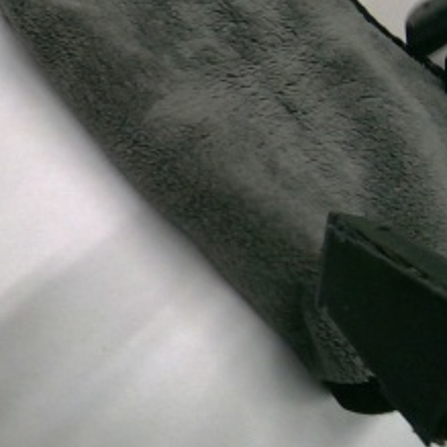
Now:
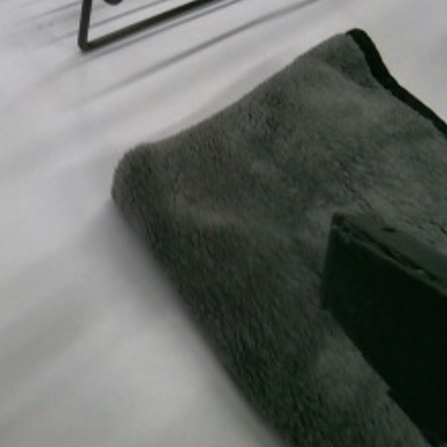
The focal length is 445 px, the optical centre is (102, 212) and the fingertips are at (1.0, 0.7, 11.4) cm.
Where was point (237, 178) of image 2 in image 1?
out of view
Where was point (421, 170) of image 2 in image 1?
out of view
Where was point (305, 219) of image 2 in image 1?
[165, 7]
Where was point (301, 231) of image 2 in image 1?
[162, 20]
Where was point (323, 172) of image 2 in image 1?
out of view
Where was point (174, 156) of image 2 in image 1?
out of view
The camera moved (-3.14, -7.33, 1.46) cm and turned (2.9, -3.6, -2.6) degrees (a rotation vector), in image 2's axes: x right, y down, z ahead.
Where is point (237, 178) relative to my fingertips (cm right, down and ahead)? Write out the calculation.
Match in image 1: out of view, so can't triangulate
Depth ≈ 16.8 cm
Right of the camera = (x − centre x) × depth / focal length = (237 − 102) × 16.8 / 445 = 5.1 cm
Down from the camera = (y − centre y) × depth / focal length = (178 − 212) × 16.8 / 445 = -1.3 cm
From the fingertips = (right, down, depth) − fingertips = (5.1, -1.3, 16.8) − (1.0, 0.7, 11.4) = (4.1, -2.0, 5.4) cm
Would the fingertips close on that exact spot? no
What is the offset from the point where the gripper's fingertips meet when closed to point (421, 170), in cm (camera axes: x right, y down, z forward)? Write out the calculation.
Match in image 1: out of view, so can't triangulate
Depth ≈ 18.0 cm
Right of the camera ≈ 13.1 cm
Down from the camera ≈ -1.7 cm
From the fingertips = (right, down, depth) − fingertips = (13.1, -1.7, 18.0) − (1.0, 0.7, 11.4) = (12.1, -2.4, 6.6) cm
Would the fingertips close on that exact spot? no
